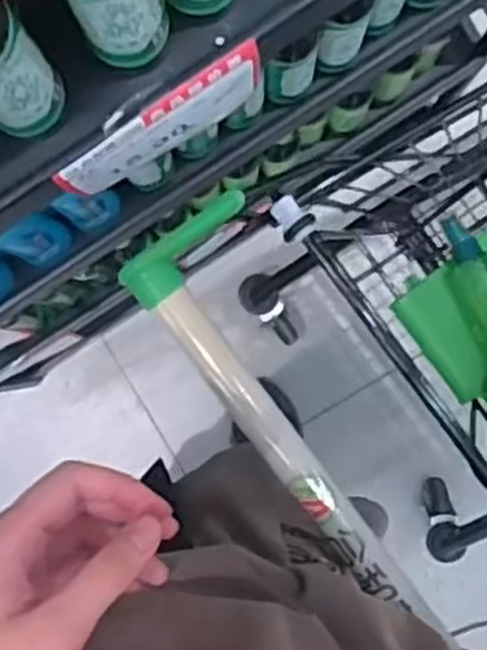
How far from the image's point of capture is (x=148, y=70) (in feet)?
1.76

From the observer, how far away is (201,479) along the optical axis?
60.1cm

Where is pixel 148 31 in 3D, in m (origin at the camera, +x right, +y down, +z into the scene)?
(-0.052, -0.158, 0.485)

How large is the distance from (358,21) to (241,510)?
410 millimetres

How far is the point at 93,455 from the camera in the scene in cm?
140.4

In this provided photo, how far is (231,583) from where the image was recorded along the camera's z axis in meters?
0.42

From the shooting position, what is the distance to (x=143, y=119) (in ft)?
1.71

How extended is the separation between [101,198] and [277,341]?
2.217ft

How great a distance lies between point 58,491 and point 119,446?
1.07m

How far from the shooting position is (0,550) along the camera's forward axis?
338 mm

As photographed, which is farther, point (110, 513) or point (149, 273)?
point (149, 273)

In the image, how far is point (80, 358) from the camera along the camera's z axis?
139.6 centimetres

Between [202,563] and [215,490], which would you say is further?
[215,490]

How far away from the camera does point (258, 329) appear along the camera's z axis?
135.2 centimetres

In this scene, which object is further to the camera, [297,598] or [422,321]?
[422,321]

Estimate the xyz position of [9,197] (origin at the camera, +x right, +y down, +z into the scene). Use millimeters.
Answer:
(-141, -75, 524)

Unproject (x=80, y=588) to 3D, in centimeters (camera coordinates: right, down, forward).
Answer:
(-6.3, 10.3, 32.4)

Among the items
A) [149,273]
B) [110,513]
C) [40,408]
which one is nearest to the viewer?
[110,513]

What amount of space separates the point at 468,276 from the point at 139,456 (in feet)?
2.68

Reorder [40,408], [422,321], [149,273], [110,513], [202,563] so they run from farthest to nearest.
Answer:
[40,408] → [422,321] → [149,273] → [202,563] → [110,513]

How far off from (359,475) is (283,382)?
0.642ft

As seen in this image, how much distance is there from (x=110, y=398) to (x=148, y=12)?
3.281ft

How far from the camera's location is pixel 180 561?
17.07 inches
